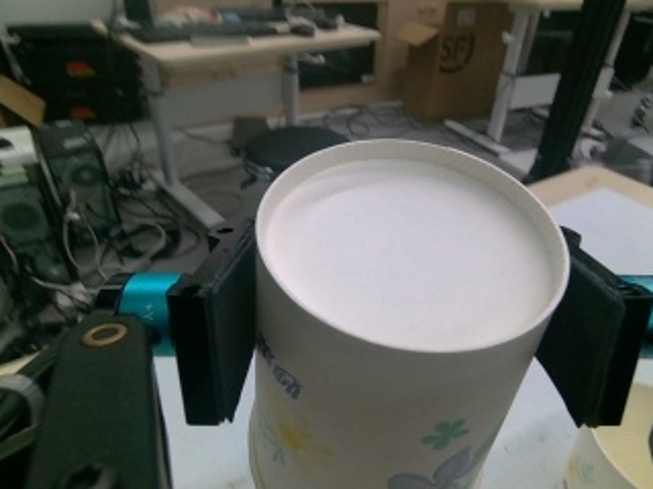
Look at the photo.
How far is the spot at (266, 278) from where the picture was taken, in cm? 8
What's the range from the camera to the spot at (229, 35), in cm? 140
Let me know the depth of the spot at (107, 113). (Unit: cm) 244
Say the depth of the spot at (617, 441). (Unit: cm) 24
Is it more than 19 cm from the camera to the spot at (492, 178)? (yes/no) no
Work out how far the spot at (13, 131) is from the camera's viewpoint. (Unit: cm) 138
